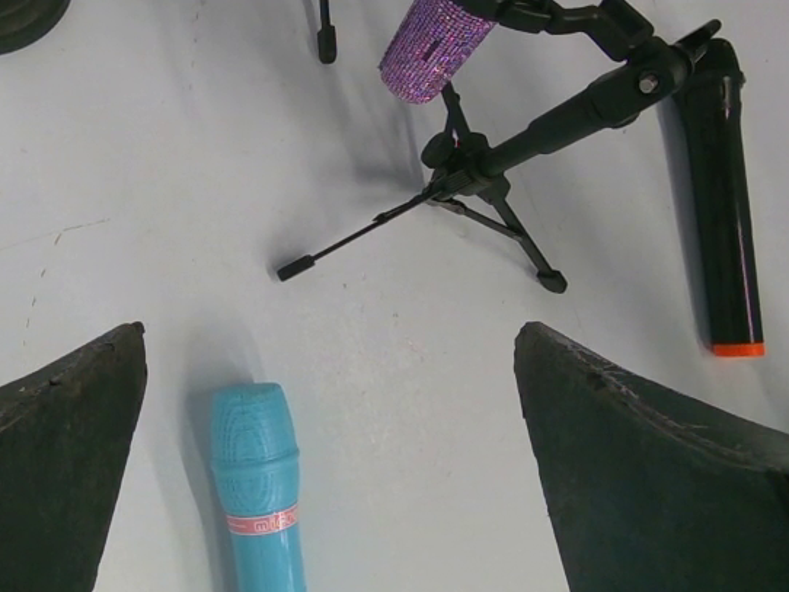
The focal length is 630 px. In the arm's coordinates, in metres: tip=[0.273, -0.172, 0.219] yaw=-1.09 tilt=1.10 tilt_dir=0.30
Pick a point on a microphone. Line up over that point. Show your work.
Microphone: pixel (252, 425)
Where the gripper would land: (206, 365)
Offset right in the picture ≈ 0.017 m
Offset up in the picture ≈ -0.030 m
Picture right, in the arm's axes = (cos(yaw), sin(yaw)) = (cos(-1.09), sin(-1.09)) = (0.462, -0.887)
Picture up, in the arm's axes = (-sin(yaw), cos(yaw)) = (0.887, 0.462)
Move = offset right × picture right + offset up × picture up = 0.017 × (0.462, -0.887) + (-0.030) × (0.887, 0.462) = (-0.019, -0.029) m
Target = tip + move = (0.273, -0.172) + (-0.019, -0.029) = (0.254, -0.201) m
Length of the move = √((-0.019)² + (-0.029)²) = 0.035 m
Lined up already (within 0.02 m)? 0.035 ≥ 0.02, so no
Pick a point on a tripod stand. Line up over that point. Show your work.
Tripod stand: pixel (466, 165)
Where the gripper would land: (206, 365)
Offset right in the picture ≈ 0.128 m
Offset up in the picture ≈ 0.107 m
Picture right, in the arm's axes = (cos(yaw), sin(yaw)) = (cos(-1.09), sin(-1.09)) = (0.462, -0.887)
Picture up, in the arm's axes = (-sin(yaw), cos(yaw)) = (0.887, 0.462)
Move = offset right × picture right + offset up × picture up = 0.128 × (0.462, -0.887) + 0.107 × (0.887, 0.462) = (0.154, -0.064) m
Target = tip + move = (0.273, -0.172) + (0.154, -0.064) = (0.427, -0.236) m
Length of the move = √(0.154² + (-0.064)²) = 0.167 m
Lined up already (within 0.02 m)? 0.167 ≥ 0.02, so no
